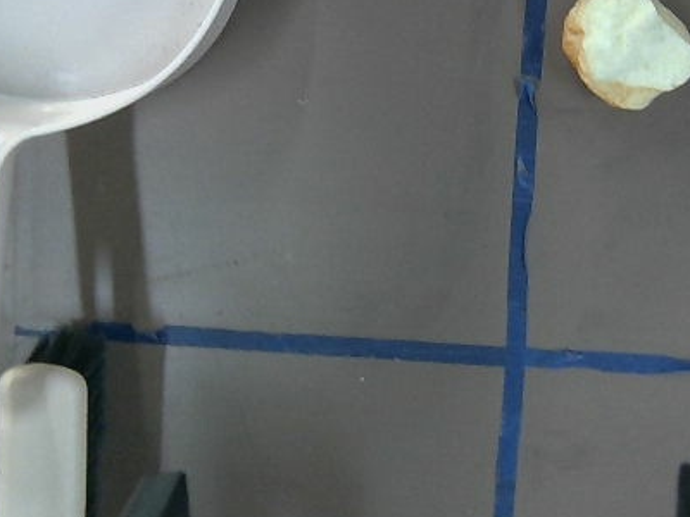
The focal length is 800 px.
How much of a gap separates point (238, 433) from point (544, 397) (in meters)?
0.15

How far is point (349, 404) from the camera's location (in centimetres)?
40.4

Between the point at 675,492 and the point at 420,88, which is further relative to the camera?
the point at 675,492

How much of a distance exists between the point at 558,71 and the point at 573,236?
79mm

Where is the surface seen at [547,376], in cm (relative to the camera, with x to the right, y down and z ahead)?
(9.9, 5.8, 39.5)

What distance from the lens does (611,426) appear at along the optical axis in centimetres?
39.8

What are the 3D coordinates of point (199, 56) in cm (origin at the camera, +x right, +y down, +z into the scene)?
(-6.8, -9.4, 36.9)

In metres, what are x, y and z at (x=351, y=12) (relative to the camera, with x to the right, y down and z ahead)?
(0.003, -0.116, 0.371)

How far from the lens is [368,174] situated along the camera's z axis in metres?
0.38

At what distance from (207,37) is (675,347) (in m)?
0.27

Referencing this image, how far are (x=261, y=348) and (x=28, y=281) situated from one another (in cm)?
12.0

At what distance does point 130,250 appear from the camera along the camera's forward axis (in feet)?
1.31

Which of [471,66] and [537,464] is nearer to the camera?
[471,66]

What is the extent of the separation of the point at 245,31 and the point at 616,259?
208mm

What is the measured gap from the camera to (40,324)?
1.339ft

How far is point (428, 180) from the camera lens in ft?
1.25

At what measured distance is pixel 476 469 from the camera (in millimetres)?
406

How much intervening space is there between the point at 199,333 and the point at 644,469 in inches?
9.04

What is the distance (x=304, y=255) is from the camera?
1.289 feet

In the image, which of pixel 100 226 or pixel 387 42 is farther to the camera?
pixel 100 226

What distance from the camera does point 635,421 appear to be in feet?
1.30
